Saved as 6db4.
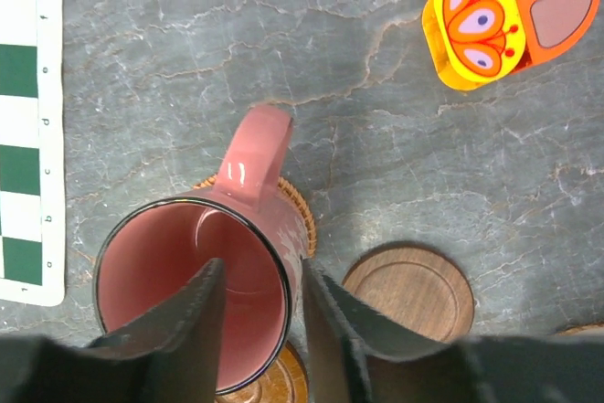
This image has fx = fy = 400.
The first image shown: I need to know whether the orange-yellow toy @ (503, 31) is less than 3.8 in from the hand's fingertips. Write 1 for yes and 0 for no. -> 0
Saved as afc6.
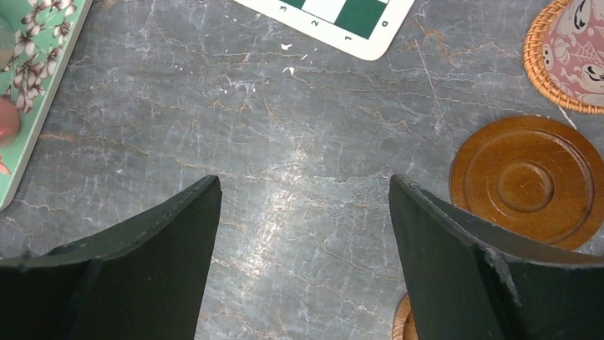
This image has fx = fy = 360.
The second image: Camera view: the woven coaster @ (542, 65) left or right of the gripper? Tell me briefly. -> Looks like right.
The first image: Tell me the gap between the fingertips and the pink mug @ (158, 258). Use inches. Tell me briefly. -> My estimate: 2.7 in.
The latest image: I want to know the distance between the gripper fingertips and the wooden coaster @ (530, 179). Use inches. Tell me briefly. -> 8.5 in, roughly.
